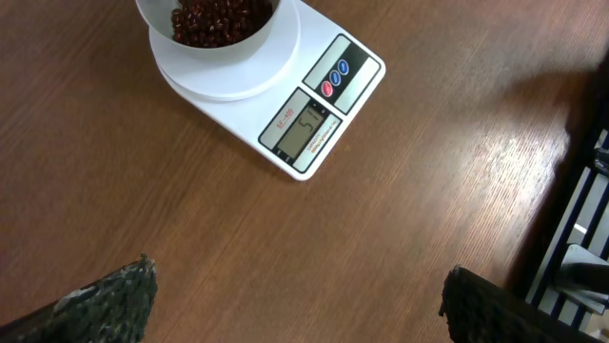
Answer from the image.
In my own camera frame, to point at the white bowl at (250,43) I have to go up.
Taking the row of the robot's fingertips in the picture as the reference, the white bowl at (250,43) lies above it.
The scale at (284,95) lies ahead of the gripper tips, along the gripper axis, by 231mm.
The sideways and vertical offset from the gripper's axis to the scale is 20mm left and 7mm up.
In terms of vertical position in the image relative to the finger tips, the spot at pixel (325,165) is further up.
